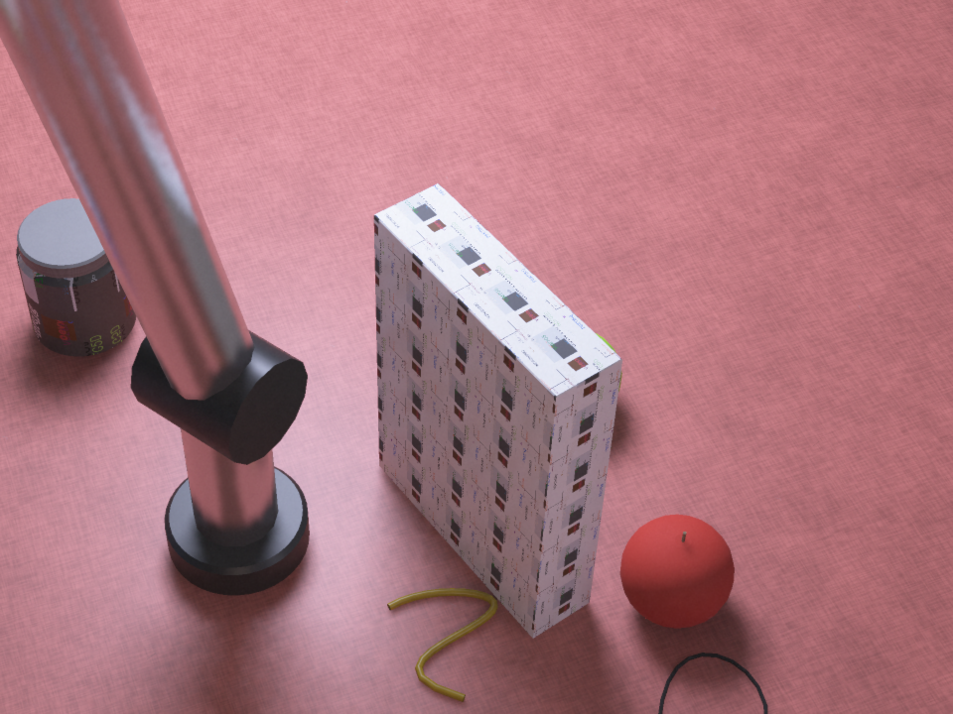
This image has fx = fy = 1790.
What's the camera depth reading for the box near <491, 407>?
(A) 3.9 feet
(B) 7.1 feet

A

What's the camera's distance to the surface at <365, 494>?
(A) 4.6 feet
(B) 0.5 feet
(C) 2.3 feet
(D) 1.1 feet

A

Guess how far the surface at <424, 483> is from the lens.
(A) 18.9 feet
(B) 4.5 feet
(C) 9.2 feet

B

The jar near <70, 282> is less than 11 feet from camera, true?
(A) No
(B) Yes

B

